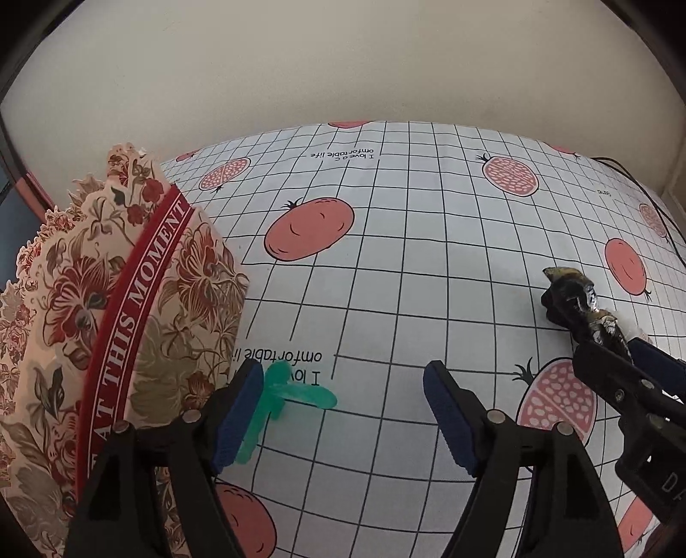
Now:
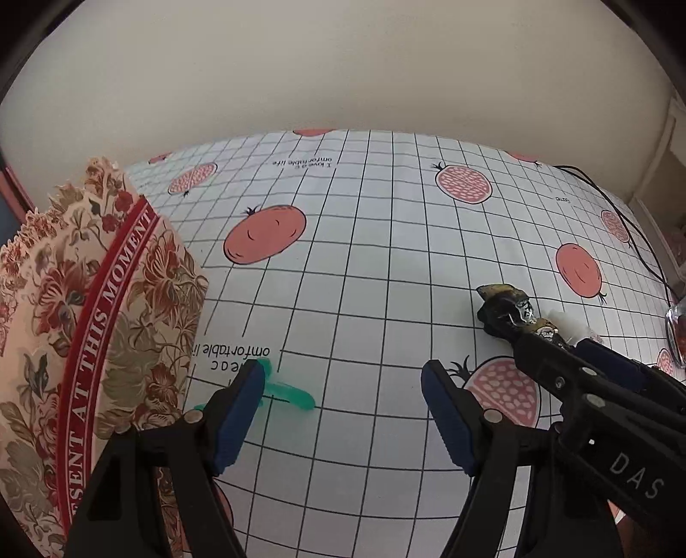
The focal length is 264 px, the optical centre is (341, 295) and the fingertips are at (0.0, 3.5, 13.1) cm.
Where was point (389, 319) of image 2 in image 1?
[452, 319]
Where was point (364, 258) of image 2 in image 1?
[421, 253]
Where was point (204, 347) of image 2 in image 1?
[246, 352]
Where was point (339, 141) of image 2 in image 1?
[379, 133]
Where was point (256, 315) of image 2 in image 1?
[305, 316]
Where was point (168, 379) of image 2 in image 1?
[206, 388]
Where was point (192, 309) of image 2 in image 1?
[232, 310]
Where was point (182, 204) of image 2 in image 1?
[216, 199]
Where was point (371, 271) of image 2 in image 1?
[429, 267]
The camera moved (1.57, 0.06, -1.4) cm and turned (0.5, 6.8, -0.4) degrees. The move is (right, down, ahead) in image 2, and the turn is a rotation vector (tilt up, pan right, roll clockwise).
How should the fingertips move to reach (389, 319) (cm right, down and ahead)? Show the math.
Same point in image 1: (452, 319)
Lens distortion: too large to triangulate
Depth ≈ 16.0 cm
Right of the camera = (x - centre x) · depth / focal length = (389 - 341) · 16.0 / 264 = 2.9 cm
Down from the camera = (y - centre y) · depth / focal length = (319 - 295) · 16.0 / 264 = 1.5 cm
Offset = (right, down, depth) - fingertips = (2.9, 1.5, 16.0) - (0.0, 3.5, 13.1) = (2.9, -2.0, 2.9) cm
Between the fingers? no
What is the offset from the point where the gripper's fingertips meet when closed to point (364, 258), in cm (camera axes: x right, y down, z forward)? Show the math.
Same point in image 1: (421, 253)
Lens distortion: too large to triangulate
Depth ≈ 18.6 cm
Right of the camera = (x - centre x) · depth / focal length = (364 - 341) · 18.6 / 264 = 1.6 cm
Down from the camera = (y - centre y) · depth / focal length = (258 - 295) · 18.6 / 264 = -2.6 cm
Offset = (right, down, depth) - fingertips = (1.6, -2.6, 18.6) - (0.0, 3.5, 13.1) = (1.6, -6.1, 5.5) cm
Between the fingers? no
